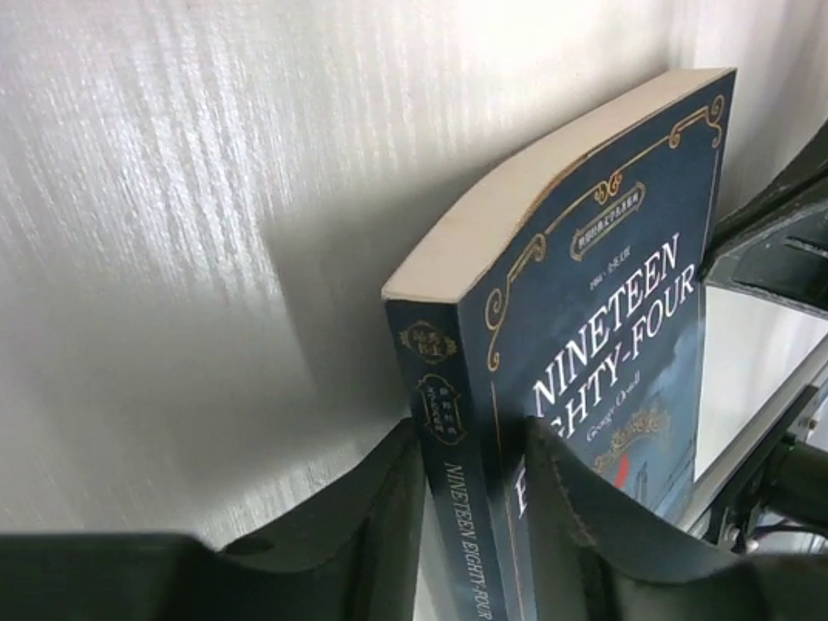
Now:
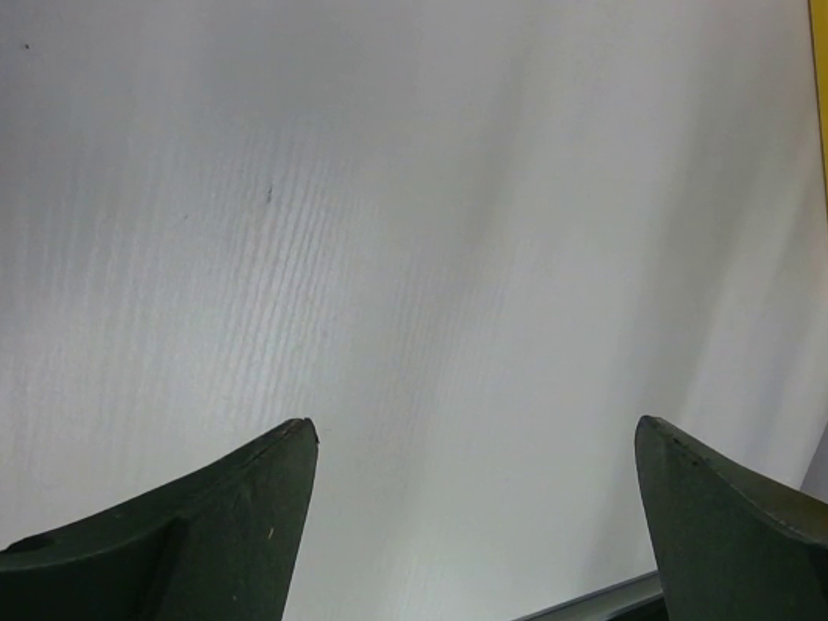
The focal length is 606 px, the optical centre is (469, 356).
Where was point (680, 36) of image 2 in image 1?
out of view
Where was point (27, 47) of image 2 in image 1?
out of view
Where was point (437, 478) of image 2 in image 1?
hidden
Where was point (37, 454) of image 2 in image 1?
out of view
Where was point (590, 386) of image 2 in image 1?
hidden
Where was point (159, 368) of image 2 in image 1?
out of view
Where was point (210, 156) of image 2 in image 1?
out of view
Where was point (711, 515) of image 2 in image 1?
on the gripper
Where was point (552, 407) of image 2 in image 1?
hidden
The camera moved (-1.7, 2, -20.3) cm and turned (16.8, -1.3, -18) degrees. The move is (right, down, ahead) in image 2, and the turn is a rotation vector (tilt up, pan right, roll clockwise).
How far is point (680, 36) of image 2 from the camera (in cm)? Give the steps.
Same point in image 1: out of view, so can't triangulate
Depth by eye: about 35.2 cm
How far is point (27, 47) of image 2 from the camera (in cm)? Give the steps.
Same point in image 1: out of view, so can't triangulate
Depth by eye: about 18.1 cm
